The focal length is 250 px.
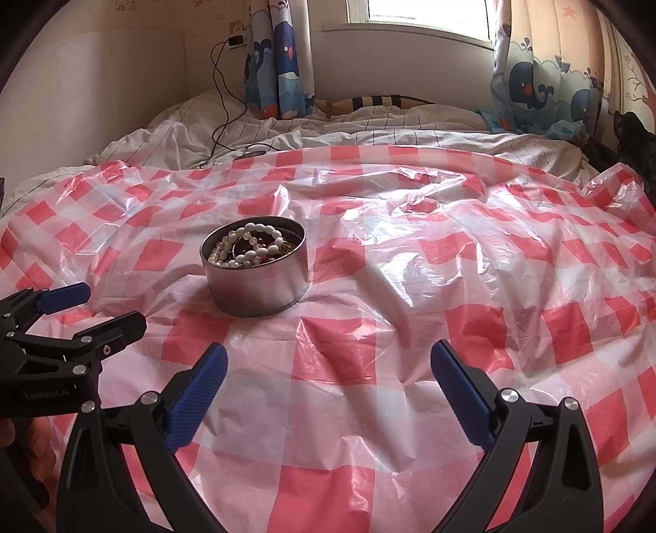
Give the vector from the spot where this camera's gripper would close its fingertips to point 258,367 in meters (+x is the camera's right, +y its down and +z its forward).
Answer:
(-0.048, 0.024, 0.026)

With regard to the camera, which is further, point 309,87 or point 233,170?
point 309,87

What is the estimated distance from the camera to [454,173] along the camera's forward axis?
15.46 inches

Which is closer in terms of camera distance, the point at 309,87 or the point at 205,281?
the point at 205,281

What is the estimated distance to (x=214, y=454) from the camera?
4.57 inches

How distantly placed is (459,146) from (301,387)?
608 mm

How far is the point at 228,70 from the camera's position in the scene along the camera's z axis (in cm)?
72.6

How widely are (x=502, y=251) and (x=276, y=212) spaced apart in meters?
0.271

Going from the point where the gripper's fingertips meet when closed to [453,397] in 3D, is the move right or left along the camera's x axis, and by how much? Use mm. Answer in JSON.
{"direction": "right", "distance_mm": 47}

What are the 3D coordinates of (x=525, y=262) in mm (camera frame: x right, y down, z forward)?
(193, -13, 193)

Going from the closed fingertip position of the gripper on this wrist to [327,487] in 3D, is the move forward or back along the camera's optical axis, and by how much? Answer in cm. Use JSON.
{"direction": "back", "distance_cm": 3.2}

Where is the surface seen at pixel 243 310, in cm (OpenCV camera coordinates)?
(-7.1, 2.9, 20.0)

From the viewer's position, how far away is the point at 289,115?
0.712 m

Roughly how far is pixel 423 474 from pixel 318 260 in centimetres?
20.8

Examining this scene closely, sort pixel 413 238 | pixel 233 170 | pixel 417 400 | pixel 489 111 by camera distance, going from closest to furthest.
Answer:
pixel 417 400 < pixel 413 238 < pixel 233 170 < pixel 489 111

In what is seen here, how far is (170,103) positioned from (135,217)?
0.803 meters

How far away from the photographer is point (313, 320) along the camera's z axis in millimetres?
184

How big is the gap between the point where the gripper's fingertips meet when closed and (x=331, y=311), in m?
0.066

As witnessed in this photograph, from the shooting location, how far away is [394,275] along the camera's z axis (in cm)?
20.4

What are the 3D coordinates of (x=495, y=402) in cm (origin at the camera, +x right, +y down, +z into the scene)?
(5.4, 4.1, 6.1)

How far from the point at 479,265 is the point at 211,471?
0.844 ft

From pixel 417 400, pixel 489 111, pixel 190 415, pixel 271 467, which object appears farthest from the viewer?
pixel 489 111

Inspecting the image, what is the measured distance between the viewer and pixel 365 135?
591mm

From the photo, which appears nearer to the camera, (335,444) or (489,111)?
(335,444)

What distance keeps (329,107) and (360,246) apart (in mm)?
770

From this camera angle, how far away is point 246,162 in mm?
496

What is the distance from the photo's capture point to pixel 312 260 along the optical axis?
0.256 m
